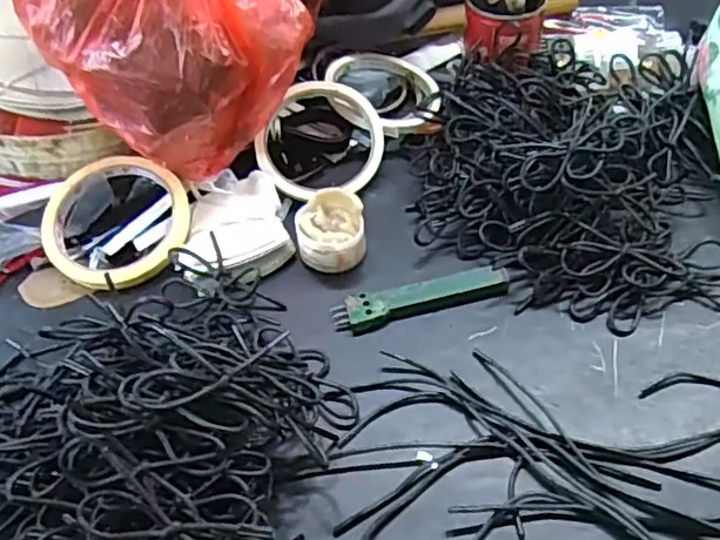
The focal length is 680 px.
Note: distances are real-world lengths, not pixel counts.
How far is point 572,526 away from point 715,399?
0.369ft

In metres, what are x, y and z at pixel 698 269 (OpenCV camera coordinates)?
(0.211, 0.000, 0.412)

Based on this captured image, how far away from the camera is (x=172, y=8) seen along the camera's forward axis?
412 millimetres

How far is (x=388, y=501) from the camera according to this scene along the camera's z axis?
32.9 cm

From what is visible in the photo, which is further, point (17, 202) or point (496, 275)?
point (17, 202)

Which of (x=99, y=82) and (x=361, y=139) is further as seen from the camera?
(x=361, y=139)

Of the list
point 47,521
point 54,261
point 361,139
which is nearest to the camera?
point 47,521

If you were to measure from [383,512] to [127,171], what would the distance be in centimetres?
29.5

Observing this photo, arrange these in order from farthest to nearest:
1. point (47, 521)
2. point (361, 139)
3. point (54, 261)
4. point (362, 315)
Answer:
point (361, 139)
point (54, 261)
point (362, 315)
point (47, 521)

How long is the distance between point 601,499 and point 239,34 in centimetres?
33.9

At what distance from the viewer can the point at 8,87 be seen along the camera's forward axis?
481 mm

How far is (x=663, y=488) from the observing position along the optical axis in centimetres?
32.4

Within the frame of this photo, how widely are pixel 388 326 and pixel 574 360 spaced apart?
11.1 centimetres

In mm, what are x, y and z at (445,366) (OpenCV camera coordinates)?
(49, 55, 382)

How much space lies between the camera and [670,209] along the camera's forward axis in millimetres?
456

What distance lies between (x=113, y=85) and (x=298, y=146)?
144 mm

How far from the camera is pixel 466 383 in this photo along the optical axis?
14.69 inches

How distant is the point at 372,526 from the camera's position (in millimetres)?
322

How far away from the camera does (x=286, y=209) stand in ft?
1.55

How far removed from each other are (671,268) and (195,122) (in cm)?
30.9

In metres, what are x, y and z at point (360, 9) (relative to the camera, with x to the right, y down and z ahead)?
(0.000, -0.204, 0.532)

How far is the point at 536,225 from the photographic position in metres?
0.42

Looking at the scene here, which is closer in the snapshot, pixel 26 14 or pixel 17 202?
pixel 26 14
